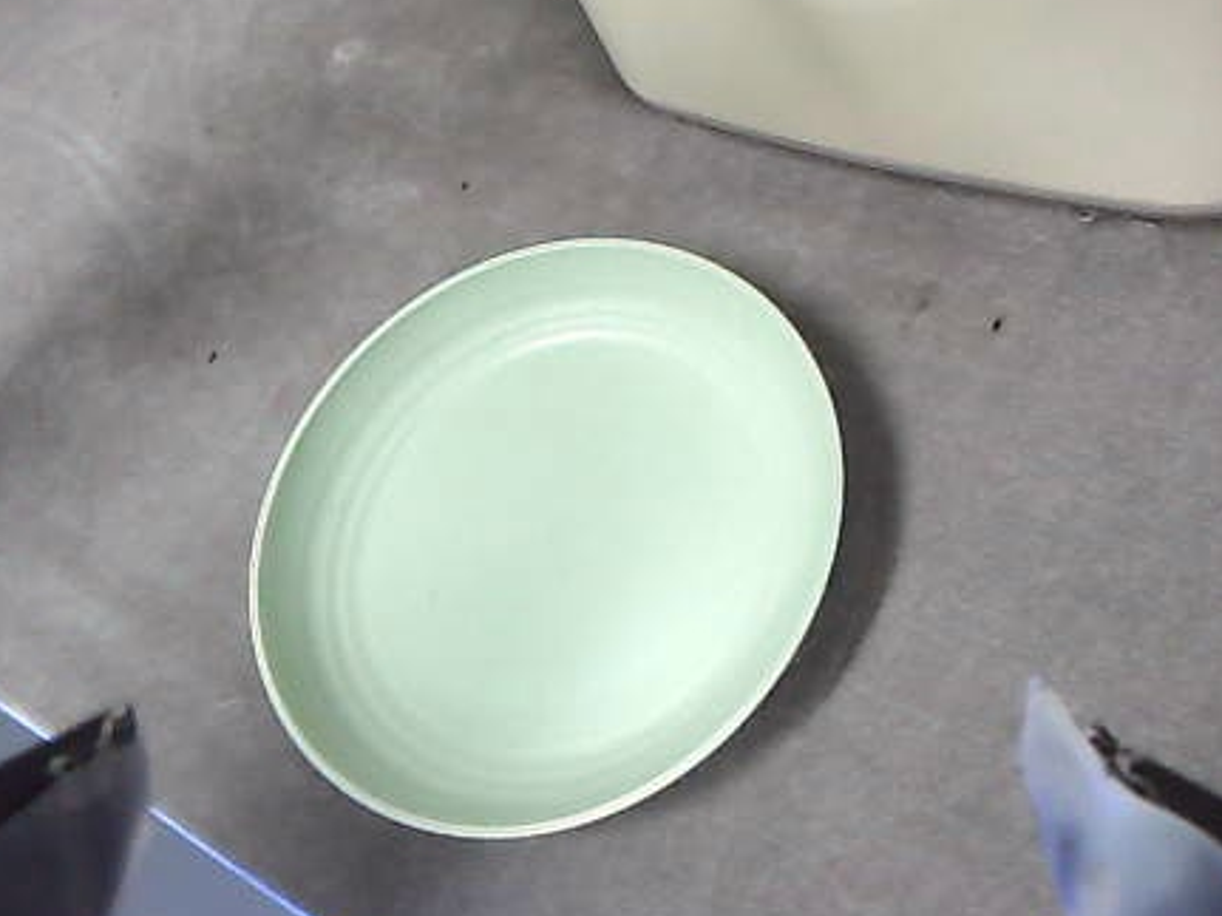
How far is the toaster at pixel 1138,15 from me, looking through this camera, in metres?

I'd estimate 0.304 m.

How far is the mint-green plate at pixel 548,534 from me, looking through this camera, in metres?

I'd estimate 0.408 m.

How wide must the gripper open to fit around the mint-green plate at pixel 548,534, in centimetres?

19.6 cm or so.

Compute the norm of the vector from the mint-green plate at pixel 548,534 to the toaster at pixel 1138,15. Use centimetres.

21.7 cm or so.

